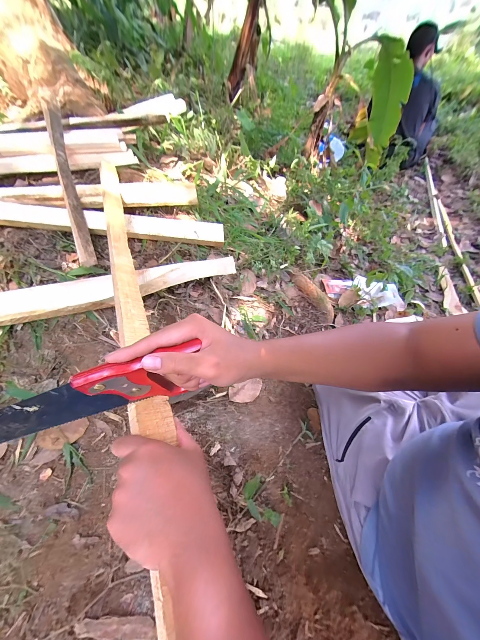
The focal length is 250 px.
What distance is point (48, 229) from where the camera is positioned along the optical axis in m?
0.61

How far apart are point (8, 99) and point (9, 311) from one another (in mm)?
1213

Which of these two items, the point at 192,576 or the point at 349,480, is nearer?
the point at 192,576

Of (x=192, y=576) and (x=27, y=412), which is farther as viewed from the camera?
(x=27, y=412)

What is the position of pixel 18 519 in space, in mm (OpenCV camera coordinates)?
(-370, 333, 410)

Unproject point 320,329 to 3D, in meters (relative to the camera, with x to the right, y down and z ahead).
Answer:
(0.247, 0.029, 0.755)

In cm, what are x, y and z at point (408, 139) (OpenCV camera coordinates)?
(111.8, -119.8, 162.9)

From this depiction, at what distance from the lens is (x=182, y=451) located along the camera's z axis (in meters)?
0.29

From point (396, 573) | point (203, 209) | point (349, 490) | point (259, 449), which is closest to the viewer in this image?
point (396, 573)

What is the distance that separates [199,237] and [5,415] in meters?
0.54

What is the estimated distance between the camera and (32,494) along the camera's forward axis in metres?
0.43

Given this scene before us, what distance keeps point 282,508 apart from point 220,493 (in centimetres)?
11.7

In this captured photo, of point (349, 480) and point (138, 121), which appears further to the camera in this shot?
point (138, 121)

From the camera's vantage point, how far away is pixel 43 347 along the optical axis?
0.52 meters

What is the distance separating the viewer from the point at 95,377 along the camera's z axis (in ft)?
0.82

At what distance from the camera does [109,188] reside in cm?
64.6

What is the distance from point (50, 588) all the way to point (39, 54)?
5.505ft

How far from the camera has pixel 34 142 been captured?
2.312 ft

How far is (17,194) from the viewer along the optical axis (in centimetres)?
61.4

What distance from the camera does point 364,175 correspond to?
0.99 meters

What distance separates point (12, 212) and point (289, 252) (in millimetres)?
737

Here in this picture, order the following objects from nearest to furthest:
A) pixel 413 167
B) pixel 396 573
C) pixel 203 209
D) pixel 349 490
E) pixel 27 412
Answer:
pixel 27 412
pixel 396 573
pixel 349 490
pixel 203 209
pixel 413 167

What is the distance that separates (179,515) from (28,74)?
165.9 centimetres
